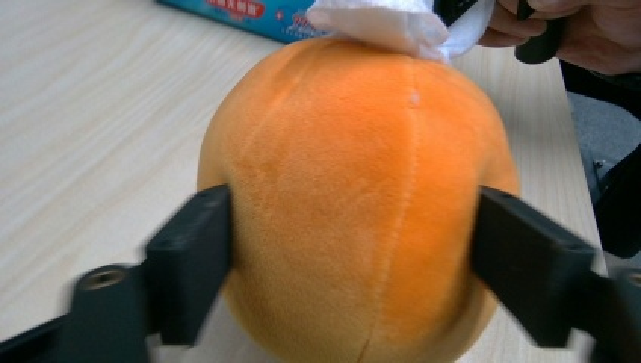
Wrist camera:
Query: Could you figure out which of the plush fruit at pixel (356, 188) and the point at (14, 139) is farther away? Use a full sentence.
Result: Of the pair the plush fruit at pixel (356, 188) and the point at (14, 139), the one farther out is the point at (14, 139).
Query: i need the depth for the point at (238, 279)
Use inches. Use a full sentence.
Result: In this image, the depth of the point at (238, 279) is roughly 3.4 in.
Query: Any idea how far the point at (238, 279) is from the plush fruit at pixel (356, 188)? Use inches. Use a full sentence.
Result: Measured point to point, the point at (238, 279) and the plush fruit at pixel (356, 188) are 1.6 in apart.
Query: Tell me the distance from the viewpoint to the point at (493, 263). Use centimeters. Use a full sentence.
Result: The distance between the lens and the point at (493, 263) is 8.0 cm.
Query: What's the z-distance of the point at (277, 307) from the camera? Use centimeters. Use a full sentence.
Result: The point at (277, 307) is at a depth of 8.2 cm.
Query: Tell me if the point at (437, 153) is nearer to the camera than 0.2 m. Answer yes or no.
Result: Yes.
